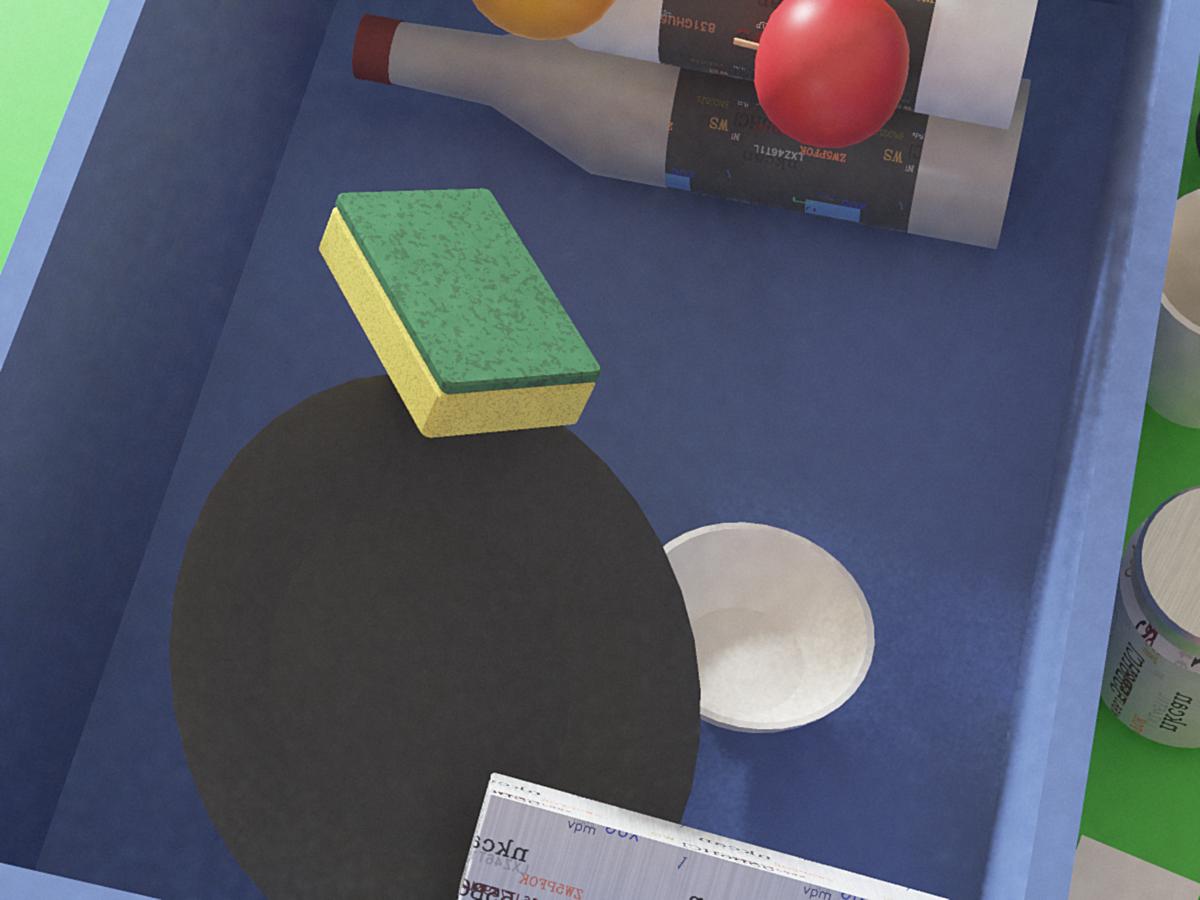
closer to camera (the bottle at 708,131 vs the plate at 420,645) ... The plate
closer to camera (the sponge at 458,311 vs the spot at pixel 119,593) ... The sponge at 458,311
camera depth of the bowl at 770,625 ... 101.0 centimetres
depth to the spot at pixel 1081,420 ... 94.4 centimetres
